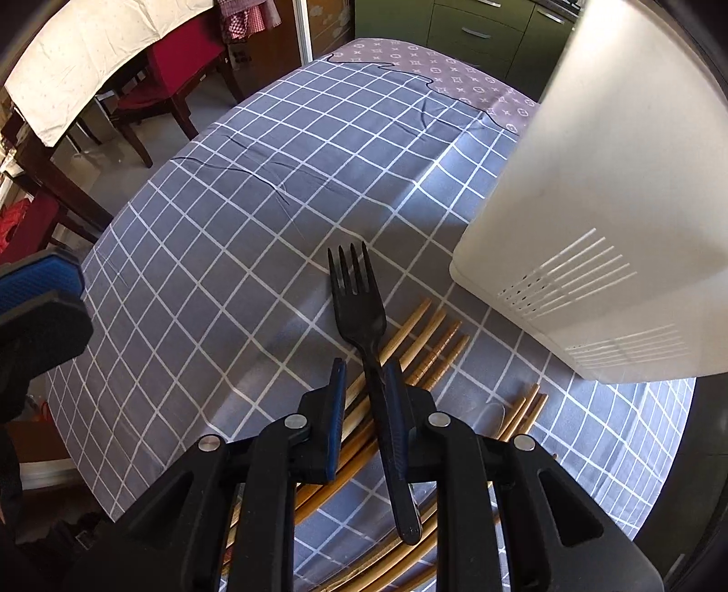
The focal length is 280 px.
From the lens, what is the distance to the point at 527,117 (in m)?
0.202

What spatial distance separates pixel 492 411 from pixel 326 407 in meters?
0.101

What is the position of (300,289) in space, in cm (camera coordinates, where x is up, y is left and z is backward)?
(0.6, 3.4, -15.3)

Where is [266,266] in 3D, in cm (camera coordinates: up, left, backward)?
(2.0, 5.5, -15.6)

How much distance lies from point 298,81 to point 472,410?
1.022 feet

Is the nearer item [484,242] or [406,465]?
[406,465]

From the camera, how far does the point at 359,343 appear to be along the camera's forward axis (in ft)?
0.459

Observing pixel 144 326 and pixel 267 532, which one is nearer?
pixel 267 532

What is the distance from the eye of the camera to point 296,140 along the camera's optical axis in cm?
18.4

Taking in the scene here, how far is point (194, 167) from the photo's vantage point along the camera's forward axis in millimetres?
180

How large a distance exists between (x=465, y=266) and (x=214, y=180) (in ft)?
0.600

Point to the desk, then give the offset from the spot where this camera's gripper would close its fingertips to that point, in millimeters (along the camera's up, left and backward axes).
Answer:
[204,273], offset (54, 99, -26)

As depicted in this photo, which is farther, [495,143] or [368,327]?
[495,143]

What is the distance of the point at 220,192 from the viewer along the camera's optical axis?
0.172 m

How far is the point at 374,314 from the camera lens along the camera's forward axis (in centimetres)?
14.4

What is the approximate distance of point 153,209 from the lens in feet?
0.558

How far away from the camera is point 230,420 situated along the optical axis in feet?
0.435

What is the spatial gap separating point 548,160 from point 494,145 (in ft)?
0.559
